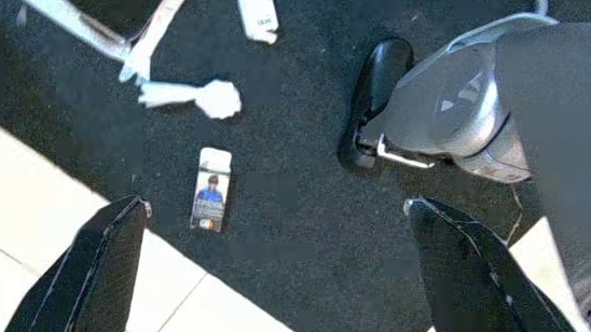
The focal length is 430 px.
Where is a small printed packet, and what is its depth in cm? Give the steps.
Location: (216, 162)
Edge pixels: (205, 228), (217, 149)
Apparent size = √((217 - 205)² + (228 - 149)²) = 80 px
True size ≈ 12.1 cm
Depth = focal length × true size / apparent size = 430 × 12.1 / 80 = 65.0 cm
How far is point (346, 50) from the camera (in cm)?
61.4
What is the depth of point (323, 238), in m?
0.677
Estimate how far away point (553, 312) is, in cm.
7.0
